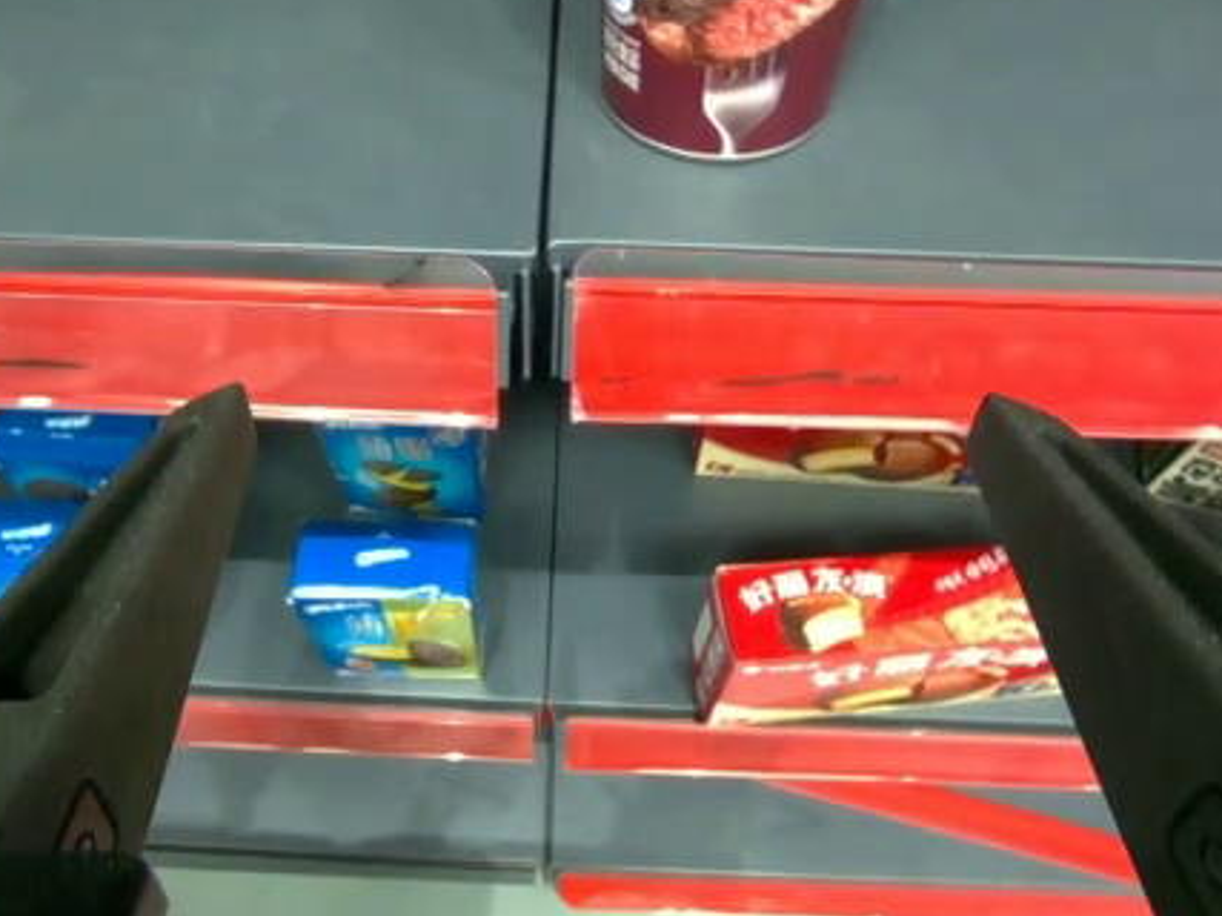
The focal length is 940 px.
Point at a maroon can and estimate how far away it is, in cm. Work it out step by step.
Position in the image: (731, 4)
Edge pixels: (602, 47), (845, 47)
Span in the image = 845 - 602 = 243 px
Physical span ≈ 5.9 cm
Depth = focal length × physical span / span in the image = 940 × 5.9 / 243 = 22.8 cm
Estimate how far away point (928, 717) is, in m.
0.532
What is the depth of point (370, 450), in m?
0.542
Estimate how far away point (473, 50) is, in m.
0.314
